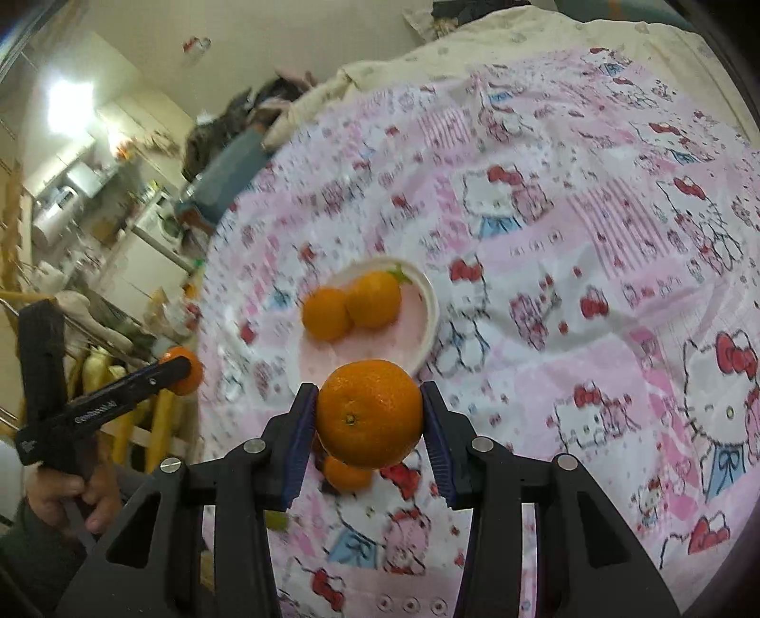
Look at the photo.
Q: the orange fruit at (368, 402) how wide
[1] 41 mm
[2] 69 mm
A: 1
Q: Which is nearer to us in this shot, the small orange at (326, 318) or the pink cartoon-print cloth?
[1] the pink cartoon-print cloth
[2] the small orange
A: 1
